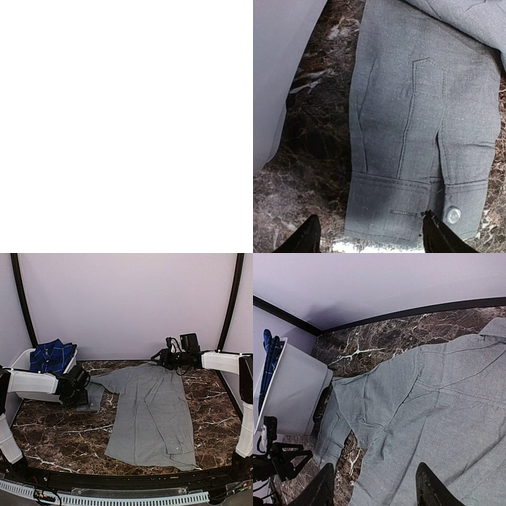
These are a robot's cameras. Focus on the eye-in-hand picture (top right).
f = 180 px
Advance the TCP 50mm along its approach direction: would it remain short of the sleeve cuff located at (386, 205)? Nope.
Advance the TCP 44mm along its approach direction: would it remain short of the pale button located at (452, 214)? Nope.
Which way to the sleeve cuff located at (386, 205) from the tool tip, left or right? Right.
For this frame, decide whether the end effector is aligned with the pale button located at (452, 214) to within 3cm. Nope.
